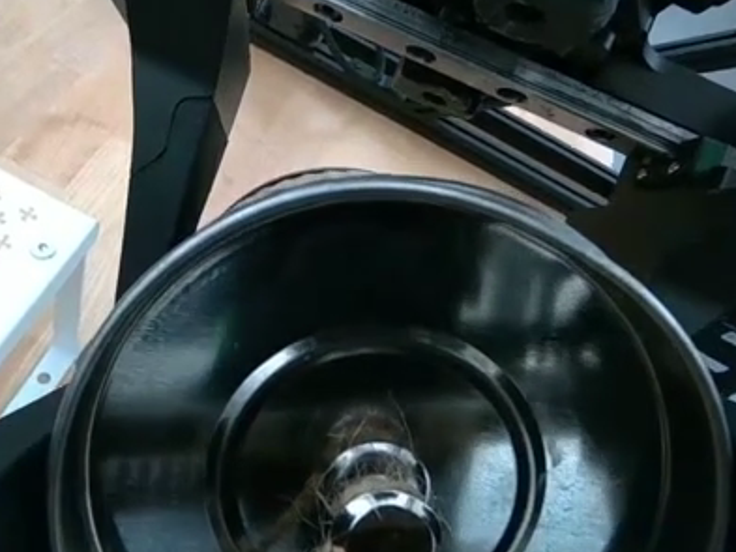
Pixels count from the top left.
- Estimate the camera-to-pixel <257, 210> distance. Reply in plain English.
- About 6.9 cm from the camera.
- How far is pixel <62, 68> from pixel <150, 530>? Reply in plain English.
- Looks like 47.4 cm.
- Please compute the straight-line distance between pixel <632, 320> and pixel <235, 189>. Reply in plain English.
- Somewhere around 41.5 cm.
